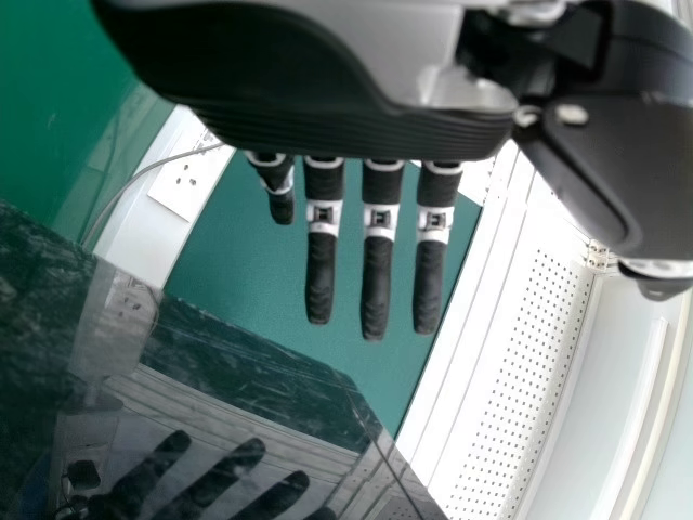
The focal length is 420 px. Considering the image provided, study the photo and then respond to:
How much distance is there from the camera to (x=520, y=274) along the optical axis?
634 mm

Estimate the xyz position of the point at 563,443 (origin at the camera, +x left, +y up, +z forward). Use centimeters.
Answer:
(-31.9, -29.6, 56.0)

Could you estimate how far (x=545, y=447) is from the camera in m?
0.579

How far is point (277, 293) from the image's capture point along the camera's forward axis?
1.842 ft

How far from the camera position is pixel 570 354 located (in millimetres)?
622

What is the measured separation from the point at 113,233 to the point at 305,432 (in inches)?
15.50

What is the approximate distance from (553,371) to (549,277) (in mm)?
150

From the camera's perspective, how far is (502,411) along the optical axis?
59.8cm

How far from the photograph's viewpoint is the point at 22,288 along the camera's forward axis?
0.428 feet

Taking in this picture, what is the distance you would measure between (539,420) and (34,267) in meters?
0.674

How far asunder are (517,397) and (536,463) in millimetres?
116

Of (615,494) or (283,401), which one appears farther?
(615,494)

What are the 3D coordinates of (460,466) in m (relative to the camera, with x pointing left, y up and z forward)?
(-0.160, -0.327, 0.578)

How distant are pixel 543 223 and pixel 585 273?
113 mm

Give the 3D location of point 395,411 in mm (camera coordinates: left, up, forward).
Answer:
(-62, -240, 602)

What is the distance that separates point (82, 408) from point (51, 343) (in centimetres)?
3.1

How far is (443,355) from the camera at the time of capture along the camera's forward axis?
60.7 centimetres

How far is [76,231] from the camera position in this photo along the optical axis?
1.231 feet

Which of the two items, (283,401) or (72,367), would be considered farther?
(283,401)

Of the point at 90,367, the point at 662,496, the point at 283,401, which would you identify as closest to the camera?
the point at 90,367

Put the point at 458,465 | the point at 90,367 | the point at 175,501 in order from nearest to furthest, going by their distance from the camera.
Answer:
the point at 175,501
the point at 90,367
the point at 458,465

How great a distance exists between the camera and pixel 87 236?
1.316 ft

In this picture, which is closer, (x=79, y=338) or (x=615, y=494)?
(x=79, y=338)
